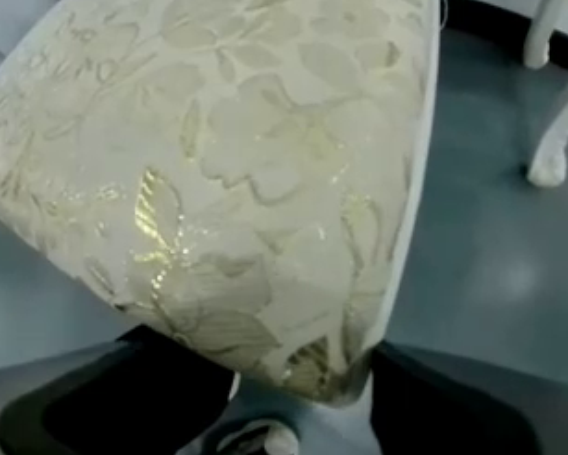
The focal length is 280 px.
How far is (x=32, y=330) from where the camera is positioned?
0.466 meters

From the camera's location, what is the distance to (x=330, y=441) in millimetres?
380

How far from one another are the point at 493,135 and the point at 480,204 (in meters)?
0.179

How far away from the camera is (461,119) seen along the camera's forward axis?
0.557m

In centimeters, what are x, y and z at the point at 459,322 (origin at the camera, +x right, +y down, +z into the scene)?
(30.3, 16.7, 43.9)

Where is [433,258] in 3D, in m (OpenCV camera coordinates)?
(0.271, 0.058, 0.481)

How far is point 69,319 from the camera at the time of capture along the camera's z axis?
461 mm

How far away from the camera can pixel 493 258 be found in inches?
18.16

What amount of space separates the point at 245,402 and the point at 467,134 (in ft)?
2.228

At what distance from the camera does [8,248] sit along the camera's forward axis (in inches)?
21.37

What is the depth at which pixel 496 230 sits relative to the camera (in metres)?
0.474

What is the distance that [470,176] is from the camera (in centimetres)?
51.5

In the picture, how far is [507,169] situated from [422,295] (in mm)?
333

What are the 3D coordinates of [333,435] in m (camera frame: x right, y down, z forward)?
(0.081, 0.320, 0.382)

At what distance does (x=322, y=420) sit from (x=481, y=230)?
1.420 feet

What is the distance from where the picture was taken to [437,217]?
1.650 ft
